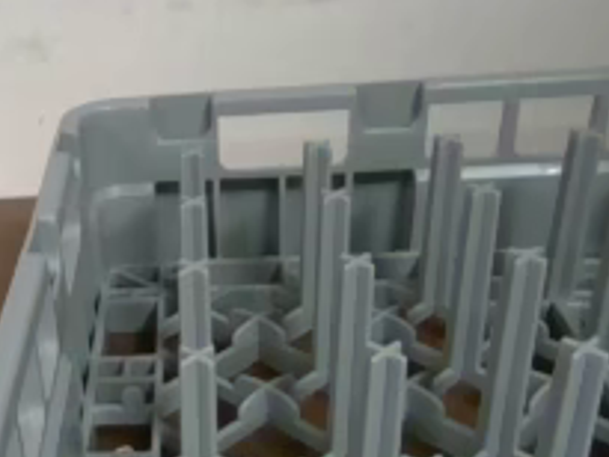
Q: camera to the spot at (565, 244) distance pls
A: 44.9 centimeters
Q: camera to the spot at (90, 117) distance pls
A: 45.4 centimeters
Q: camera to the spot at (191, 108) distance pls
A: 47.5 centimeters
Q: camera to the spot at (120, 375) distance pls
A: 40.6 centimeters
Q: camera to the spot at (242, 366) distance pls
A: 41.9 centimeters
